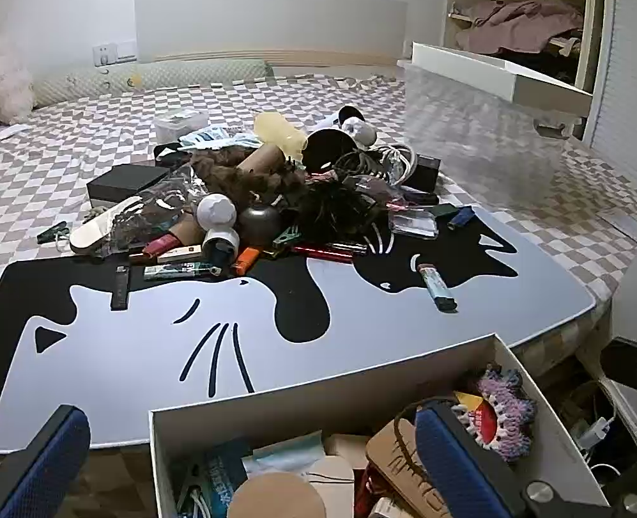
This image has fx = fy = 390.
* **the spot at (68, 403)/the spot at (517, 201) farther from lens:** The spot at (517, 201)
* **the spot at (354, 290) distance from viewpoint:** 0.441m
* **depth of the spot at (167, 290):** 0.414m
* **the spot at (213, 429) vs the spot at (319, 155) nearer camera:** The spot at (213, 429)
